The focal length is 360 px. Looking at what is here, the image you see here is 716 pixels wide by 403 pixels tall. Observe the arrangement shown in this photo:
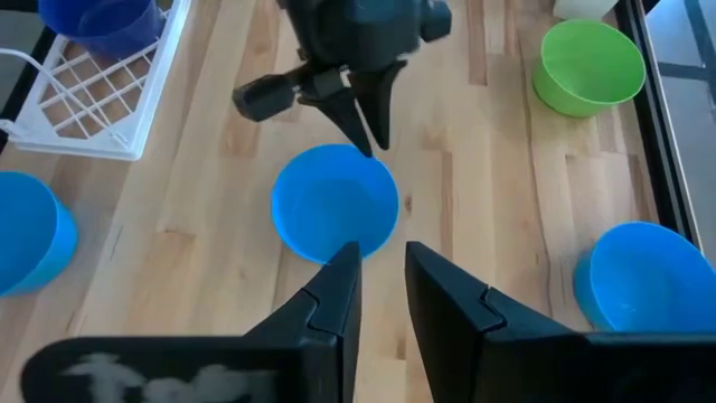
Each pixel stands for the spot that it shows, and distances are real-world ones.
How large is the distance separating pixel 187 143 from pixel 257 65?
0.422ft

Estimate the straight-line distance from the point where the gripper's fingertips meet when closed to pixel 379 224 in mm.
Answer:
256

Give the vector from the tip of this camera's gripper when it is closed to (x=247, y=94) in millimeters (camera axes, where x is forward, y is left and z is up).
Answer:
(142, 85, 91)

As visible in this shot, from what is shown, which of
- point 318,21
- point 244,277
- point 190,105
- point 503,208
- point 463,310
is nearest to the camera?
point 463,310

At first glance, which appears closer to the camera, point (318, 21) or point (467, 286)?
point (467, 286)

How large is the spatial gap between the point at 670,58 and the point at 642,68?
1690mm

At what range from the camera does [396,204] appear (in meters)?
0.36

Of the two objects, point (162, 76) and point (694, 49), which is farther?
point (694, 49)

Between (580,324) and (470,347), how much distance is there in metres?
0.36

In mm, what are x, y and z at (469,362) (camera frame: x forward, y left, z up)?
(64, -20, -28)

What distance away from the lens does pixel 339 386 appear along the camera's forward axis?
2.42 inches

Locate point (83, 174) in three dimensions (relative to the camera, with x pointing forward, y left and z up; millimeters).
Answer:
(387, 291, 27)

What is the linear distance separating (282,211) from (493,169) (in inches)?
9.31

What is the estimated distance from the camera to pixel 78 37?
0.39 metres

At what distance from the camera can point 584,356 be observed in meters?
0.04

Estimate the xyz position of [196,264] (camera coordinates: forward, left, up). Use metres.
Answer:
(0.360, 0.157, -0.064)

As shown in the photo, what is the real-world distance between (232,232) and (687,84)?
6.674 feet

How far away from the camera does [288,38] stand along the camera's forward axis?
461 millimetres

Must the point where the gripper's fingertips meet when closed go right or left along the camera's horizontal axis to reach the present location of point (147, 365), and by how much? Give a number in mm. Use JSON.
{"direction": "left", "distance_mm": 30}

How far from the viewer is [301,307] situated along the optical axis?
6.7 centimetres

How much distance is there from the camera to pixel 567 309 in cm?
35.8

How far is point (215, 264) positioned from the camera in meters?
0.36

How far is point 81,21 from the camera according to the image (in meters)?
0.43

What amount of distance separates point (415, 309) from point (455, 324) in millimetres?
26

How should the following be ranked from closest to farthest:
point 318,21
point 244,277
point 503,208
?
1. point 318,21
2. point 244,277
3. point 503,208

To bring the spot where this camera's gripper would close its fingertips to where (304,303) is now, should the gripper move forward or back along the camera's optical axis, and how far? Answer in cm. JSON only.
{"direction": "back", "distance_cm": 4.1}

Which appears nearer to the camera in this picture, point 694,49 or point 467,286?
point 467,286
